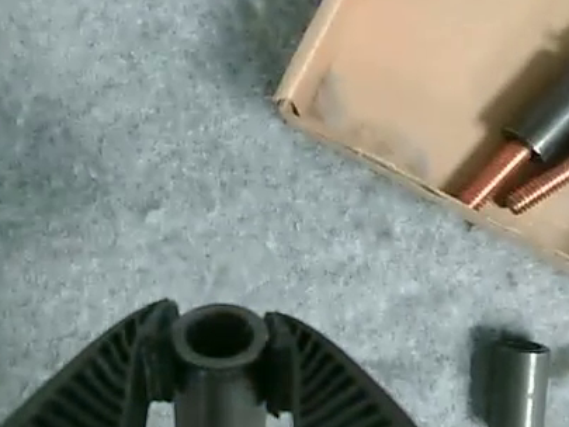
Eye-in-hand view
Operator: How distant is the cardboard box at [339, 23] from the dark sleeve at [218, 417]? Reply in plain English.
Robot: A straight line from the dark sleeve at [218, 417] to the cardboard box at [339, 23] would be 13.2 cm long.
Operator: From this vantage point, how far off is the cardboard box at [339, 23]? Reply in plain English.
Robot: The image puts the cardboard box at [339, 23] at a depth of 19.9 cm.
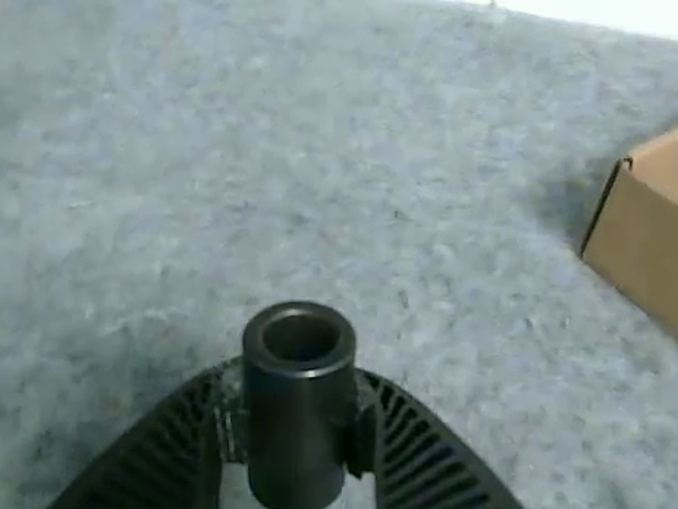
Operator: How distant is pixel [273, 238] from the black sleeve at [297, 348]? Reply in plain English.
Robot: A straight line from the black sleeve at [297, 348] to pixel [273, 238] would be 15.4 cm long.
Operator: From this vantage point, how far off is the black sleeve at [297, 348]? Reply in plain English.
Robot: The image puts the black sleeve at [297, 348] at a depth of 11.6 cm.
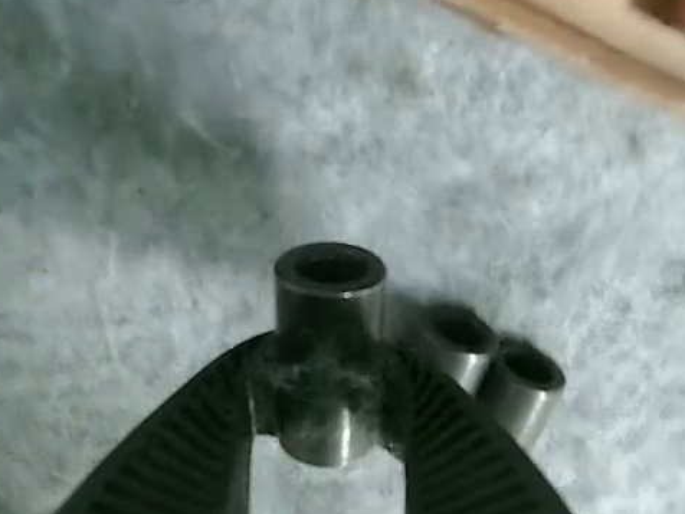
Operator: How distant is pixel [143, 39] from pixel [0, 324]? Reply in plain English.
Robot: A straight line from pixel [0, 324] to pixel [143, 39] would be 7.7 cm long.
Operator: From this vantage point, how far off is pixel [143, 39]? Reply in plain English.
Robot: The image puts pixel [143, 39] at a depth of 12.0 cm.
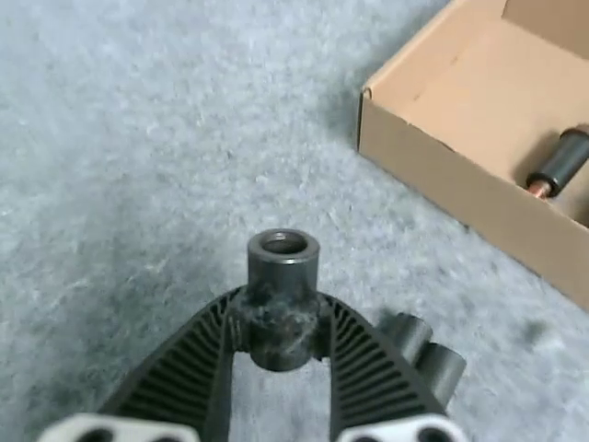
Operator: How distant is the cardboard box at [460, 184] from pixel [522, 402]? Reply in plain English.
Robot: A straight line from pixel [522, 402] to the cardboard box at [460, 184] would be 10.0 cm long.
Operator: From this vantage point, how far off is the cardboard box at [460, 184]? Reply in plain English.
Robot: The image puts the cardboard box at [460, 184] at a depth of 19.9 cm.
